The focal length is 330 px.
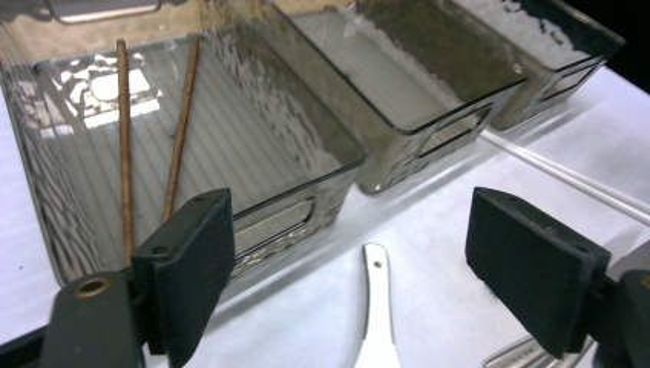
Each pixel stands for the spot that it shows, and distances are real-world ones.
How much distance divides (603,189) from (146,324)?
40.3 centimetres

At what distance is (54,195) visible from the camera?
0.548 ft

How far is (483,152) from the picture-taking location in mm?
324

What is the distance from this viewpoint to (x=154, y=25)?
1.047ft

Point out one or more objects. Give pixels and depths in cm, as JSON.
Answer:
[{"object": "white spoon", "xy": [376, 305], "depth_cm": 20.6}]

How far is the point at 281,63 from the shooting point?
231mm

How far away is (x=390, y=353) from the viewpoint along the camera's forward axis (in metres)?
0.19

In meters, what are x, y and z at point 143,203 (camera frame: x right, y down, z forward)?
(-0.125, 0.013, 0.229)

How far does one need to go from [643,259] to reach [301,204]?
0.27m

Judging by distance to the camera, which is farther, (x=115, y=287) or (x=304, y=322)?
(x=304, y=322)

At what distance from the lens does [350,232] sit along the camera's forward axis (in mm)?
248

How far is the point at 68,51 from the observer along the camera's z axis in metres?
0.29

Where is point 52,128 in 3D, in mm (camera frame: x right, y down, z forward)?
(-209, -43, 253)

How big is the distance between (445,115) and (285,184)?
0.13 meters

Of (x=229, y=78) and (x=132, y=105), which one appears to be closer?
(x=132, y=105)

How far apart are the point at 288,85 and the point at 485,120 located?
0.578ft

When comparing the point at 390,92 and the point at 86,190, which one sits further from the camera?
the point at 390,92

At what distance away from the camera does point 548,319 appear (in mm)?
72
